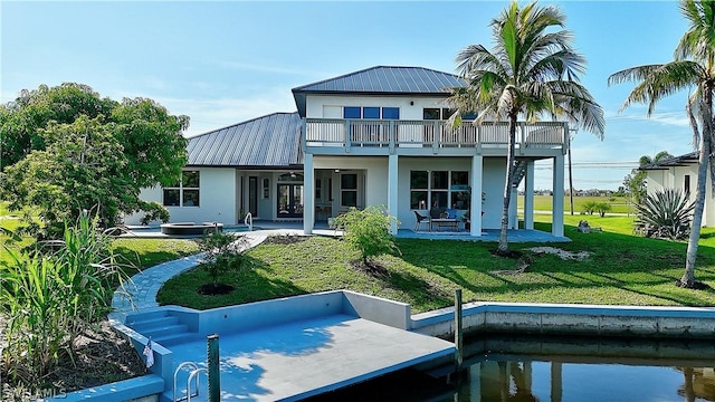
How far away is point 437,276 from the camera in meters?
12.5

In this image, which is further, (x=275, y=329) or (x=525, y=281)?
(x=525, y=281)

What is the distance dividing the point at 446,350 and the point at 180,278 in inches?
265

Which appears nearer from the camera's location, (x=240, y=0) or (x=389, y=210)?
(x=240, y=0)

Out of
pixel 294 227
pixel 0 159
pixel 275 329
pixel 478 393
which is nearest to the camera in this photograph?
pixel 478 393

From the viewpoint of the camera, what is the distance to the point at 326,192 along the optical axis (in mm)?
23438

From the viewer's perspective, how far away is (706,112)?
1159 cm

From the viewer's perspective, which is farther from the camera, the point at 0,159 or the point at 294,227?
the point at 294,227

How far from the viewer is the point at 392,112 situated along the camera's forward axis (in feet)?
63.3

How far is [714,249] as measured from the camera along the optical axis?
52.5ft

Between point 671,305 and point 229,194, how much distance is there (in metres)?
17.2

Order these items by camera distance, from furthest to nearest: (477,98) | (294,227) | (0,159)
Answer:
(294,227) > (477,98) > (0,159)

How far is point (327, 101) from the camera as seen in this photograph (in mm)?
19016

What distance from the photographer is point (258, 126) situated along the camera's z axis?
25.7 m

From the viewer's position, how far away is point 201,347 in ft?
26.9

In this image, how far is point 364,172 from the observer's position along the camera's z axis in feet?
69.1

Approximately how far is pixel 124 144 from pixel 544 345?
1127 centimetres

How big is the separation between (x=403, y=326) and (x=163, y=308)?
476 cm

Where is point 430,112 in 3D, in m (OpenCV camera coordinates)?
(3.06, -3.71, 19.39)

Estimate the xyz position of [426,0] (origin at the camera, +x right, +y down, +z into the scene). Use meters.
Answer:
(2.04, -5.95, 13.77)

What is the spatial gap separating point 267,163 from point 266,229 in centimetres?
360

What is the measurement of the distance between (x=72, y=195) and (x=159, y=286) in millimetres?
2922

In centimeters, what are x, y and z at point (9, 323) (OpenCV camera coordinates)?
(-441, 155, 589)
